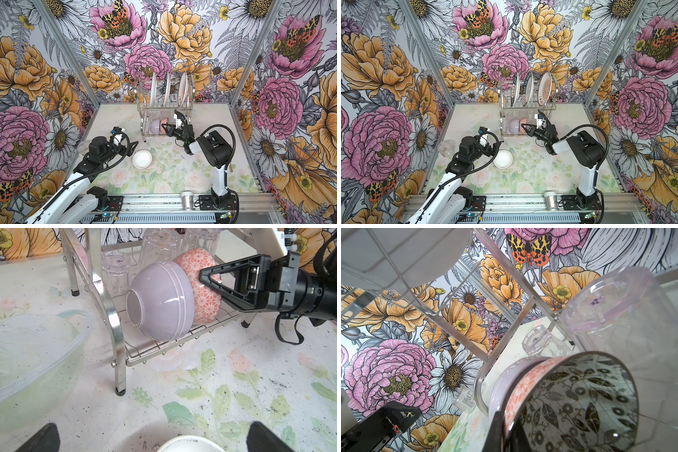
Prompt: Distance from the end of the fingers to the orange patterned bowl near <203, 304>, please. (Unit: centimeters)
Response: About 20.6 cm.

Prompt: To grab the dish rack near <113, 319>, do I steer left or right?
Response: Left.

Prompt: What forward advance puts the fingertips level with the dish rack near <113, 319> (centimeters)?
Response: About 12.4 cm.

